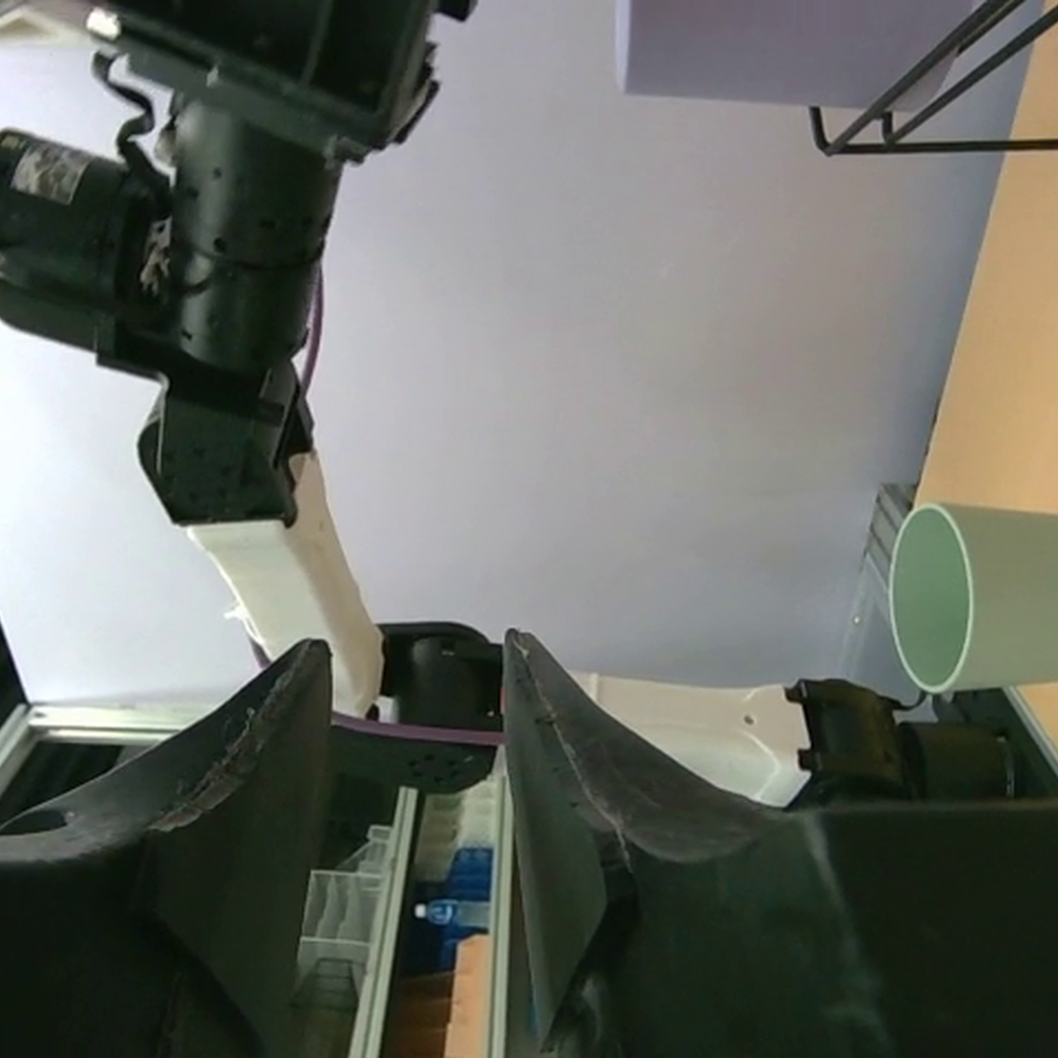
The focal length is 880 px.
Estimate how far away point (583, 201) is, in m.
0.657
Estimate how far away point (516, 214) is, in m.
0.668
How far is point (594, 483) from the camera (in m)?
0.797
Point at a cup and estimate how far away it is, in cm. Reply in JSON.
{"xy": [1003, 596], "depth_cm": 35.4}
